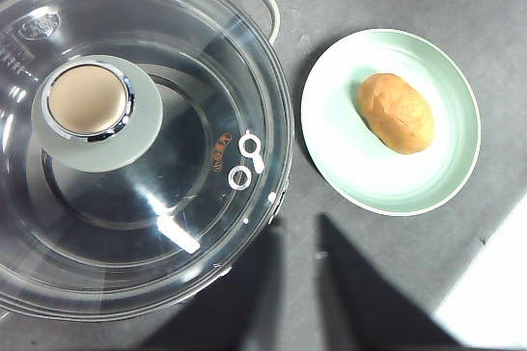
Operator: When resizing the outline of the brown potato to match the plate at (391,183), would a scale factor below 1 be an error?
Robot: yes
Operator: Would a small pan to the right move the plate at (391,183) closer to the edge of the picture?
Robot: no
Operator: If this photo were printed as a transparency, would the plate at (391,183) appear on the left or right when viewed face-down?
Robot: left
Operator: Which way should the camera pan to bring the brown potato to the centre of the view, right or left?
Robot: right
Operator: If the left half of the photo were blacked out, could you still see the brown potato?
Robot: yes
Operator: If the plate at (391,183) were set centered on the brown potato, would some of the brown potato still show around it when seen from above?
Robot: no
